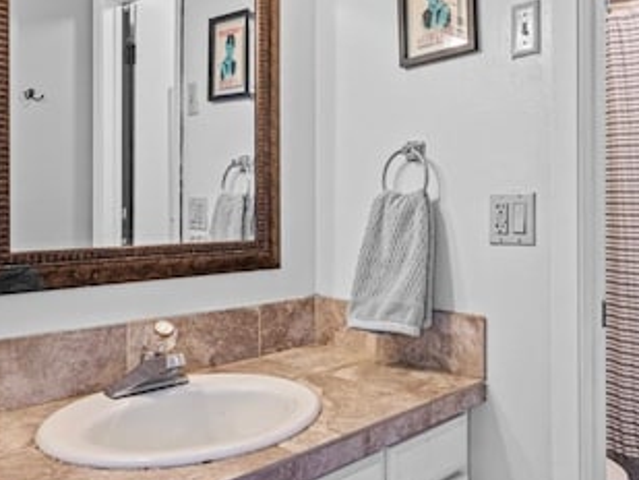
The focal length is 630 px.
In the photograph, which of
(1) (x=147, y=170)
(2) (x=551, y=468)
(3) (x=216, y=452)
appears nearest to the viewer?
(3) (x=216, y=452)

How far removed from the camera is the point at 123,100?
56.1 inches

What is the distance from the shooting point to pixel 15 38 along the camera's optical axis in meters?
1.26

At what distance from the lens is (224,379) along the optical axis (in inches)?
54.0

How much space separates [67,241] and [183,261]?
0.25 metres

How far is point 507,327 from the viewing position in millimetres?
1307

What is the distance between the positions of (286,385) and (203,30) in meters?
0.85

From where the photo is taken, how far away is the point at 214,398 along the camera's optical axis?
134cm

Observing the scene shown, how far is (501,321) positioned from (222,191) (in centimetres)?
73

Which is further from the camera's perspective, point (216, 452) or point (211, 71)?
point (211, 71)

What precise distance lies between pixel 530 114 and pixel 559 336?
457 mm

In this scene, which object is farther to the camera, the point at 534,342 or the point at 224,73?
the point at 224,73

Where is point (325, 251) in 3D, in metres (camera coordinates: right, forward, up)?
(0.03, 1.72, -0.03)

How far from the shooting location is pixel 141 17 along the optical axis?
4.72 feet

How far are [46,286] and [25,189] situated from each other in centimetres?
19

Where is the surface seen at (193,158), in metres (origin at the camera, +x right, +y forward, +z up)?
(-0.28, 1.53, 0.19)

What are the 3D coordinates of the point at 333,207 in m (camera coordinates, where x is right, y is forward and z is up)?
(0.05, 1.70, 0.09)

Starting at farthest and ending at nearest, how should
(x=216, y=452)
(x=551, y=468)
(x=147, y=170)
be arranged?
(x=147, y=170) → (x=551, y=468) → (x=216, y=452)

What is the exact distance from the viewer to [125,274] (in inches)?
55.1

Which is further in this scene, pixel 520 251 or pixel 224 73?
pixel 224 73

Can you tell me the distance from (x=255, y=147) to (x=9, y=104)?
540mm

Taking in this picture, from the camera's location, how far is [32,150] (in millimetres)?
1290

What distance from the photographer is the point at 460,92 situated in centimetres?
137
